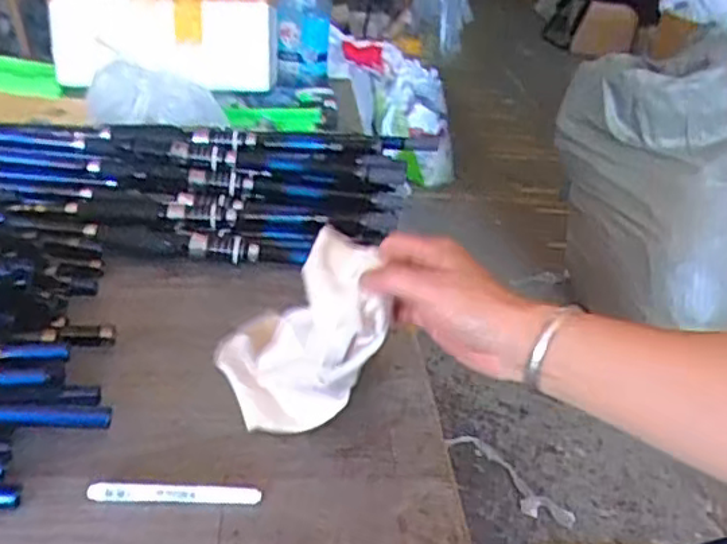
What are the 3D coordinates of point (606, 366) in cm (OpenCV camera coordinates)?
(13.9, 5.4, 43.5)

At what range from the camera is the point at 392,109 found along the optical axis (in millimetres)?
2645

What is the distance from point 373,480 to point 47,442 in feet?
0.814

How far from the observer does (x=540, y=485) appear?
1.682 meters

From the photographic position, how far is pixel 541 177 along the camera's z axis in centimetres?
274.9

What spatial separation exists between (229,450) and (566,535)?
1.182 meters

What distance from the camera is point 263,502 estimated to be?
55.6cm

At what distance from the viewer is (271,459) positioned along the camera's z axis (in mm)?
596

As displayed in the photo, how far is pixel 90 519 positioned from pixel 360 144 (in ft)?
1.750

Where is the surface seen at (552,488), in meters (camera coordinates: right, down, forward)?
(0.416, 0.475, 1.676)

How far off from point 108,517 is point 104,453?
0.219 ft

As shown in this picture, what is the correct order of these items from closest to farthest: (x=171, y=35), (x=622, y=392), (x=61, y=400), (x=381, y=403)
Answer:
(x=622, y=392), (x=61, y=400), (x=381, y=403), (x=171, y=35)

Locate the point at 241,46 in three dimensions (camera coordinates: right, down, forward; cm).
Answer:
(-18.3, -33.8, 114.4)

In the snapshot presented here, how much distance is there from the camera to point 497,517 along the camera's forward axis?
159.5 centimetres

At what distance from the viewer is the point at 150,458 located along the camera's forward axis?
0.592 metres

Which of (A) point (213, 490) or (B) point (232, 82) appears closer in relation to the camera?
(A) point (213, 490)

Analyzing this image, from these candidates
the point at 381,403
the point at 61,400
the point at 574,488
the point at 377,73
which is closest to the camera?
the point at 61,400

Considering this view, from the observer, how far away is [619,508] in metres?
1.624

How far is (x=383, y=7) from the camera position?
8.322ft

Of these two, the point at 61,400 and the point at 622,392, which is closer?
the point at 622,392

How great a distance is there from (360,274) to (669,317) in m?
1.644

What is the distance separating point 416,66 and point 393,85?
9.9cm
